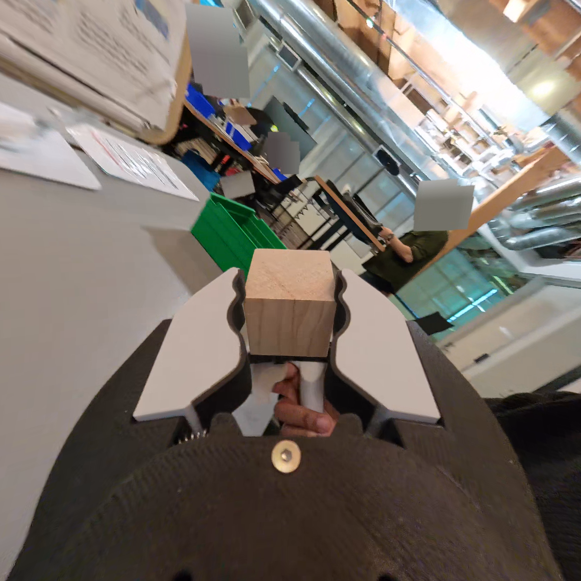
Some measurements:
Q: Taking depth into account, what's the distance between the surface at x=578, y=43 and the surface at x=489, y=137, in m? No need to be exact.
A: 1.04 m
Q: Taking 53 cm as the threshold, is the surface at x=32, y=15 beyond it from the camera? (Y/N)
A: N
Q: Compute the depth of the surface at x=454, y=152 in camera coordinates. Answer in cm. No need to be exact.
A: 398 cm
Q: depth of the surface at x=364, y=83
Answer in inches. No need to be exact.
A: 166 in
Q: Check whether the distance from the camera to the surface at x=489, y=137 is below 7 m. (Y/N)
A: Y
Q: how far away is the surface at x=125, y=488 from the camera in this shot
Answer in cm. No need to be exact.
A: 5 cm
